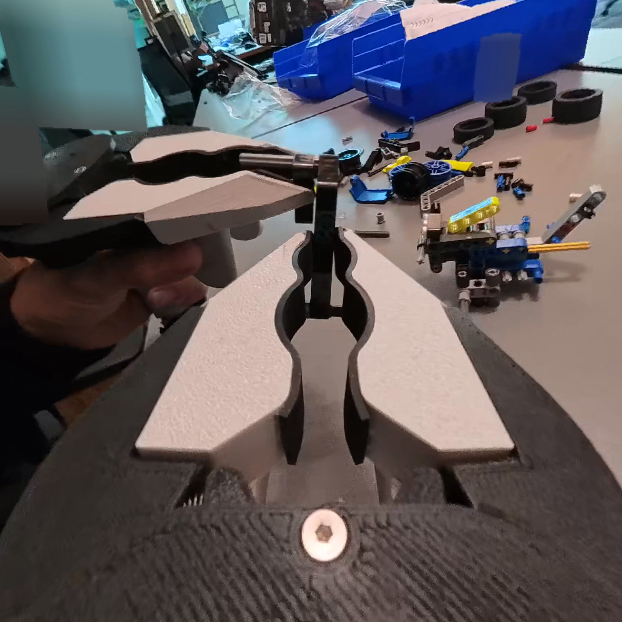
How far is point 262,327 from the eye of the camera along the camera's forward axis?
9.0cm

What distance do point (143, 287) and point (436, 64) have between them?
471 mm

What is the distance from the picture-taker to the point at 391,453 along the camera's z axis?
0.239 ft

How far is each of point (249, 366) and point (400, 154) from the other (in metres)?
0.419

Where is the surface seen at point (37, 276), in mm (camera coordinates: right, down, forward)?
(-141, -19, 203)

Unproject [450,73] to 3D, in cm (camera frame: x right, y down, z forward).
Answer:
(18.4, -31.4, 46.6)

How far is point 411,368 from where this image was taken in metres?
0.079

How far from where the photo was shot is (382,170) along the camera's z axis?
0.414 meters

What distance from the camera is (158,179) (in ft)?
0.586

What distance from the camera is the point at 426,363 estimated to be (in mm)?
80

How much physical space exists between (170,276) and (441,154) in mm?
329

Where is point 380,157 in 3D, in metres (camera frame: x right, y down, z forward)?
(0.082, -0.183, 0.432)

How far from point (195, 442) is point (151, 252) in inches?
5.01

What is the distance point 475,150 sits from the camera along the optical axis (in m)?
0.386

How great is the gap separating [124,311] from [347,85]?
2.434 ft

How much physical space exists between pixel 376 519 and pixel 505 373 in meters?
0.041

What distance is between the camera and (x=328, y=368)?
0.761 ft

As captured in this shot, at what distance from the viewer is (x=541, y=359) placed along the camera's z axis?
0.631 feet
